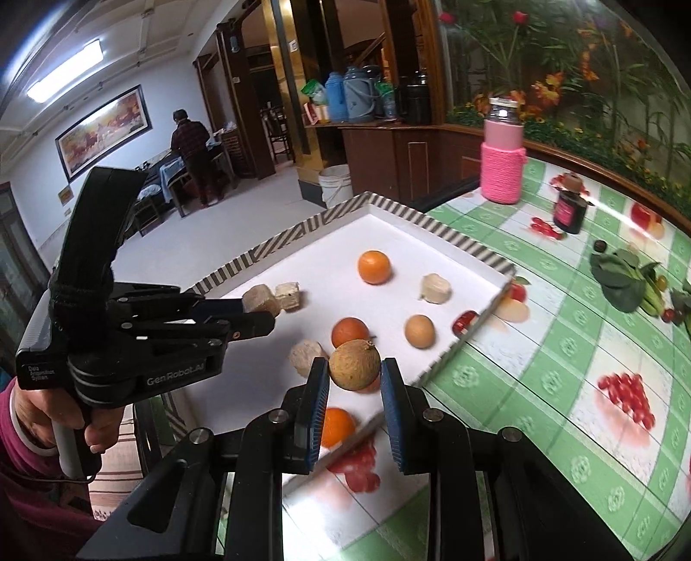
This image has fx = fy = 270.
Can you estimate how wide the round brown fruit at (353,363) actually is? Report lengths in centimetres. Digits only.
2
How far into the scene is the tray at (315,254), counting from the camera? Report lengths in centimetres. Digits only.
32
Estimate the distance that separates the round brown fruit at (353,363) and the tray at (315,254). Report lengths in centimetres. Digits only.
23
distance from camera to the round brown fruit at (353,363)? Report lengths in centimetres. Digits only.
11
